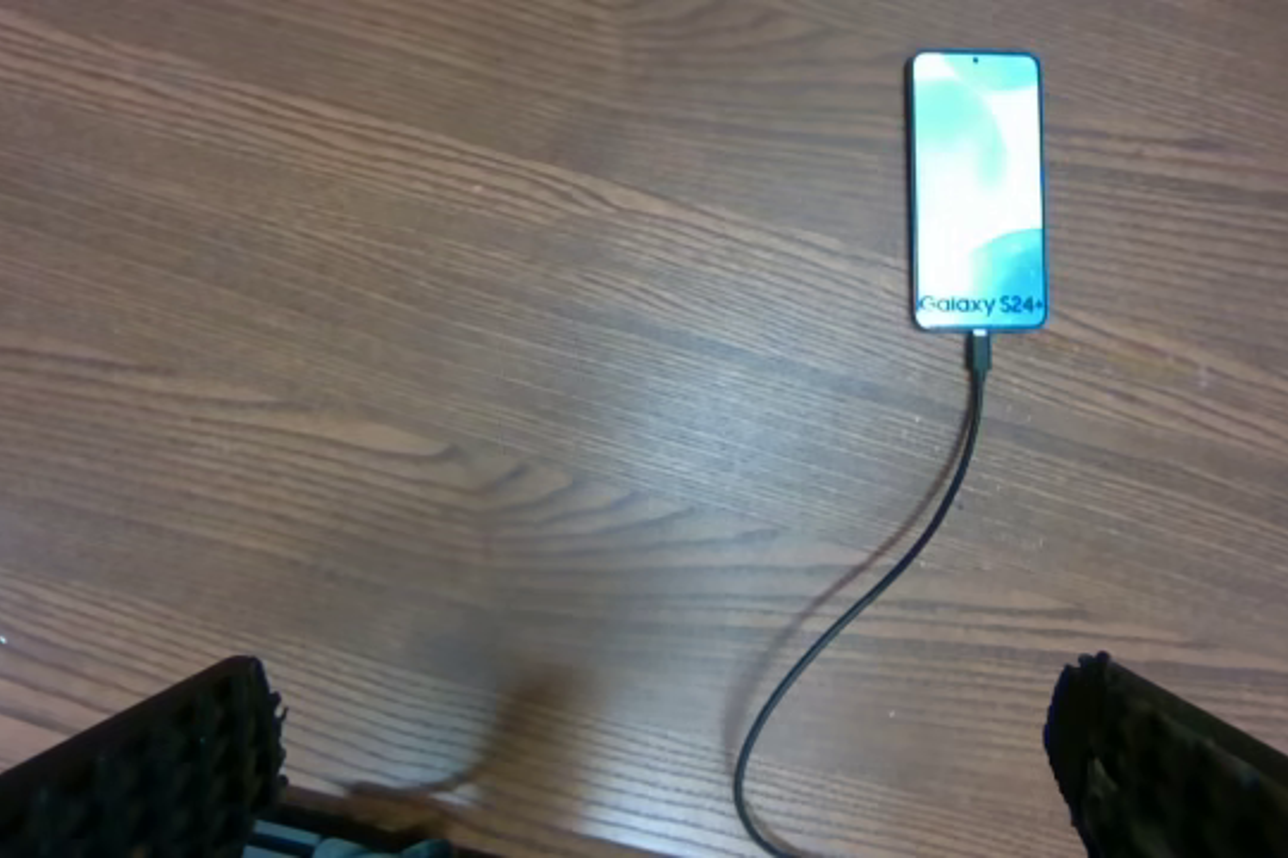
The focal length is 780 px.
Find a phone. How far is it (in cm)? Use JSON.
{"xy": [974, 86], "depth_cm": 42.8}
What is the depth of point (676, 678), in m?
0.415
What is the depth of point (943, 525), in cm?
42.7
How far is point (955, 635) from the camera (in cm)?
42.5
